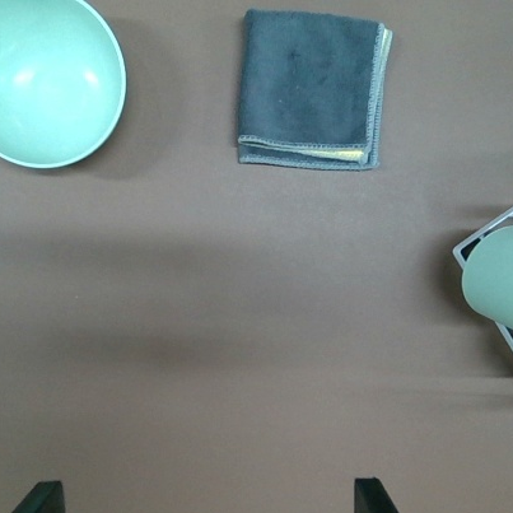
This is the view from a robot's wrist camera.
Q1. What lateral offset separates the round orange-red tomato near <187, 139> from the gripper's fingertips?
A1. I can't tell, because I don't see any round orange-red tomato.

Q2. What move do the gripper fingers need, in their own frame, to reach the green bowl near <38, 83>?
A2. Left by 0.161 m, then up by 0.220 m, then forward by 0.281 m

